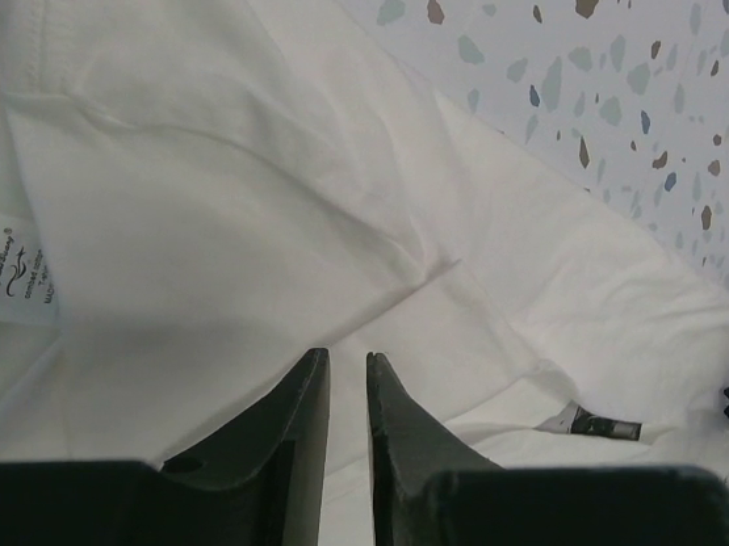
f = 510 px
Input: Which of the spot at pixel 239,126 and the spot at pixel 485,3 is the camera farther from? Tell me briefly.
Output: The spot at pixel 485,3 is more distant.
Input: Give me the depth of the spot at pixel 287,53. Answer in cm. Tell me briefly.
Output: Roughly 18.0cm from the viewpoint.
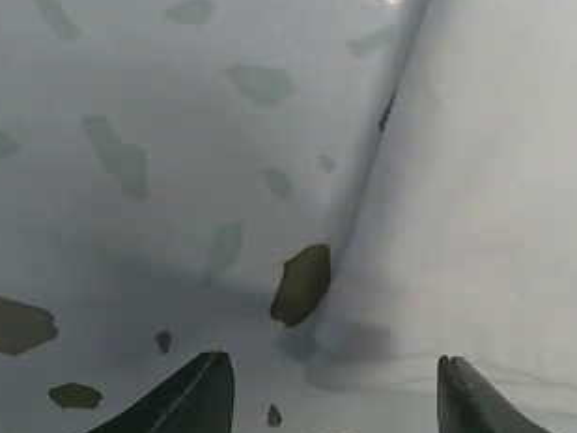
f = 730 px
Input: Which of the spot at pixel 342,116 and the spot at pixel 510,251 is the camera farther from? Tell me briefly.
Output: The spot at pixel 510,251 is more distant.
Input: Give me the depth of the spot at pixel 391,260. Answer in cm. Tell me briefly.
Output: Roughly 16.9cm from the viewpoint.
